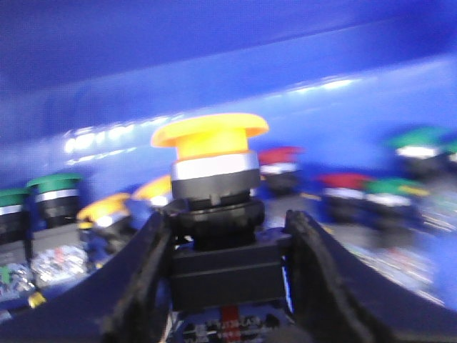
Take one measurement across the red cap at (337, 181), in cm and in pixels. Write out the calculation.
Physical span ≈ 3.3 cm
Edge pixels: (321, 181), (367, 181)
Span in the image = 367 − 321 = 46 px
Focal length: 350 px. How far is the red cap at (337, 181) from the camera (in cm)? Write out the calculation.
Depth = focal length × physical span ÷ span in the image = 350 × 3.3 ÷ 46 = 25.1 cm
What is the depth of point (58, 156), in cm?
29.0
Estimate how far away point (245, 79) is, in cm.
30.7
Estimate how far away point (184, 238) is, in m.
0.113
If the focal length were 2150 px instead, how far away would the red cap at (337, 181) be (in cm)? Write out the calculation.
Depth = focal length × physical span ÷ span in the image = 2150 × 3.3 ÷ 46 = 154.2 cm
